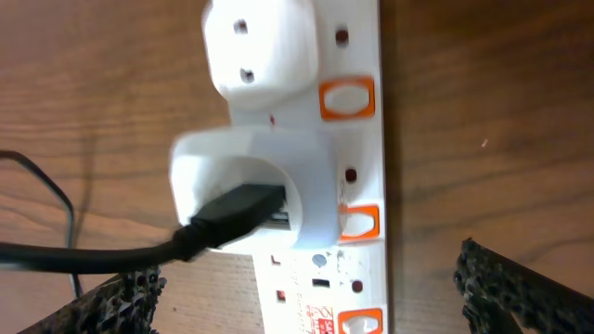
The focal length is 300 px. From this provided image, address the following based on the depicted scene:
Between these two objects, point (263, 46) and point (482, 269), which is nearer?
point (482, 269)

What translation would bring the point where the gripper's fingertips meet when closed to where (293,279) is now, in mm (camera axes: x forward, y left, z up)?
(56, 0, -22)

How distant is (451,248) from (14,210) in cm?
33.5

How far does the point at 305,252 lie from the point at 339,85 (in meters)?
0.078

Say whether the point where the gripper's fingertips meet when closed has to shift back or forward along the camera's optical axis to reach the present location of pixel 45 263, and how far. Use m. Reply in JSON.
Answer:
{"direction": "back", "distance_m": 0.039}

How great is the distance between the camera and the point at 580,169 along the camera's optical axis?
123 millimetres

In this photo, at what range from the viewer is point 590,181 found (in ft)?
0.402

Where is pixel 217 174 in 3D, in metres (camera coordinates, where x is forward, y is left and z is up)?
(0.105, 0.027, -0.003)

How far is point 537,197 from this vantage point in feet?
0.426

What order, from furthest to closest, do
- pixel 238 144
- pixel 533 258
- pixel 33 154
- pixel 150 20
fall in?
pixel 33 154
pixel 150 20
pixel 533 258
pixel 238 144

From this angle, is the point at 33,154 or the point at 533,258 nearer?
the point at 533,258

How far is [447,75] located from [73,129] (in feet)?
0.762

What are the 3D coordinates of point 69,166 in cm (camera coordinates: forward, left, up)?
(21.8, 16.4, -0.1)

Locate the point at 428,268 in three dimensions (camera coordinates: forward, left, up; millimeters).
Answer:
(153, -69, -53)

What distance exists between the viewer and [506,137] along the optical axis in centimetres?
12.7

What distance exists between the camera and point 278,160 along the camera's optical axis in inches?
3.87

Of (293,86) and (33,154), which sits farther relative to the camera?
(33,154)

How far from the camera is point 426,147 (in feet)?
0.451

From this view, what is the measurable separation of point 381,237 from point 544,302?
0.074 meters

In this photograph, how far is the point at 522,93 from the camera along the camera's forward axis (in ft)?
0.398

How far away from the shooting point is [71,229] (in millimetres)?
236

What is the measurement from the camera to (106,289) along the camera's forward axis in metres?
0.074

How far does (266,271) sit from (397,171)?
83mm

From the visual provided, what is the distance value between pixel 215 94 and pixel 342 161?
0.272 ft

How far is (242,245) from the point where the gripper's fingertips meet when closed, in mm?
26

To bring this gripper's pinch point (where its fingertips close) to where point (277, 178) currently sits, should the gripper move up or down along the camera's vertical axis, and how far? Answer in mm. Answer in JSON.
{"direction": "up", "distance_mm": 31}

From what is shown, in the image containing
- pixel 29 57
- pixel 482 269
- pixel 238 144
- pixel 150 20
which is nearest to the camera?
pixel 482 269
